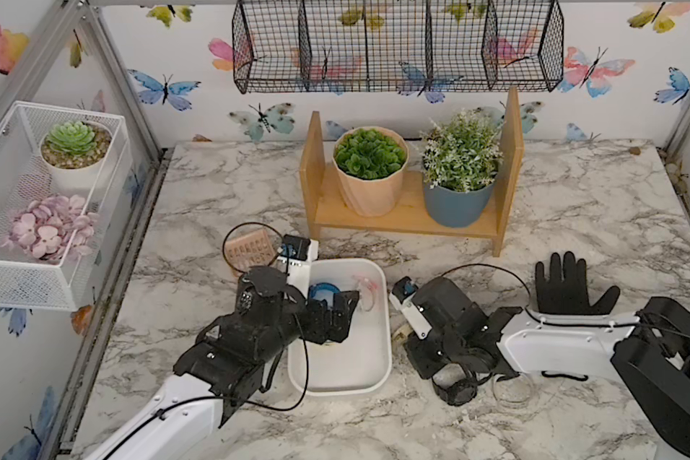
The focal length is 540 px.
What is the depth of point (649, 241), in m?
1.08
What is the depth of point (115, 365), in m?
0.92
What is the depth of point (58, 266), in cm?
61.2
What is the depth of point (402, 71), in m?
1.13
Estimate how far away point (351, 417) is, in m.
0.87
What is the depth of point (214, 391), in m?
0.56
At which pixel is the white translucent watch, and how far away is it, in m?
(512, 393), 0.890 m
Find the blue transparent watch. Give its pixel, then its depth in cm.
(319, 291), 99.2 cm
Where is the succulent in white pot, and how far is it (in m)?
(73, 151), 0.722 m
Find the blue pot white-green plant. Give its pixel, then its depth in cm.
(463, 149), 89.5 cm
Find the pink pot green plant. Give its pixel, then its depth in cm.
(369, 162), 94.6 cm
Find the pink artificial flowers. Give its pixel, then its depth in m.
(49, 227), 0.631 m
